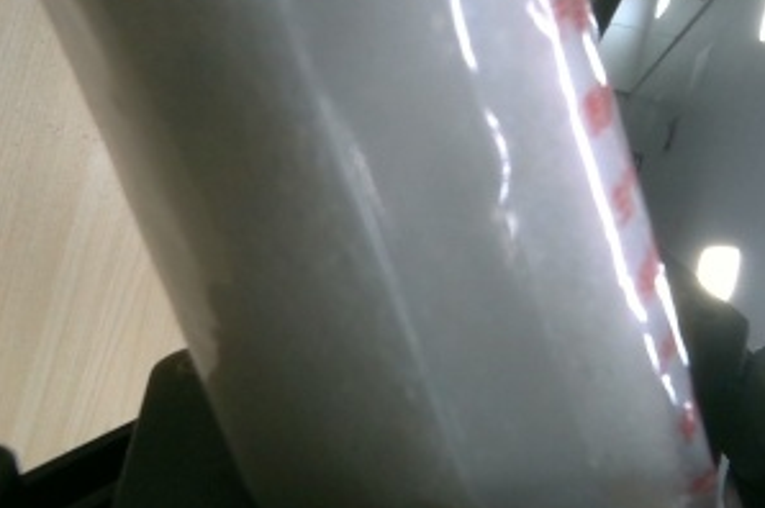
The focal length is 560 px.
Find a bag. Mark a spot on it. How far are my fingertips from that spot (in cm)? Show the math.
Where the fingertips would meet: pixel (459, 260), depth: about 11.2 cm
Bag: pixel (412, 239), depth: about 5.6 cm
Forward = object depth - fingertip depth = 5.6 - 11.2 = -5.6 cm
Right of the fingertips: about -0.9 cm
Down from the fingertips: about -0.5 cm
Total distance = sqrt(forward^2 + right^2 + down^2) = sqrt((-5.6)^2 + (-0.9)^2 + (-0.5)^2) = 5.7 cm
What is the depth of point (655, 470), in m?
0.066
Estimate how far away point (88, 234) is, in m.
0.241
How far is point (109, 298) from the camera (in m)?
0.266
